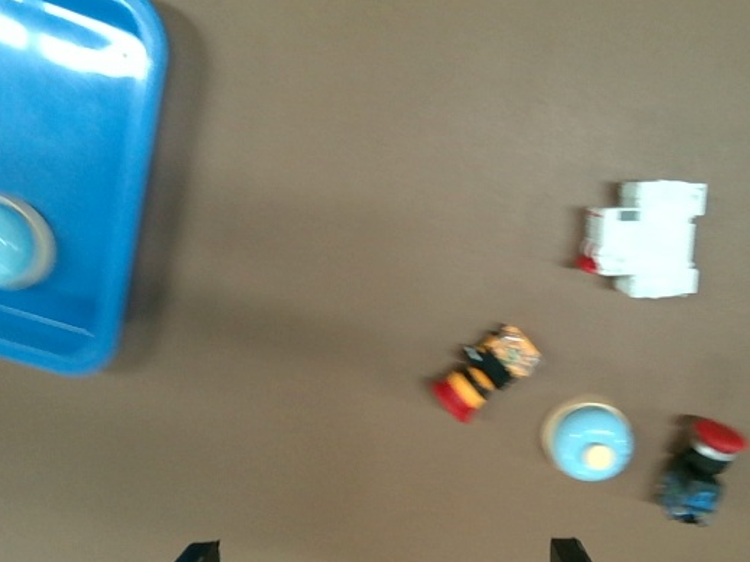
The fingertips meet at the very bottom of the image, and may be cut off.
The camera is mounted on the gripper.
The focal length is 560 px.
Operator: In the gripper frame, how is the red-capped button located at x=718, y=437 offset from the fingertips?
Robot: right by 234 millimeters, down by 37 millimeters, forward by 245 millimeters
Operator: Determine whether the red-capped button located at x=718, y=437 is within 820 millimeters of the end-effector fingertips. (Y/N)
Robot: Y
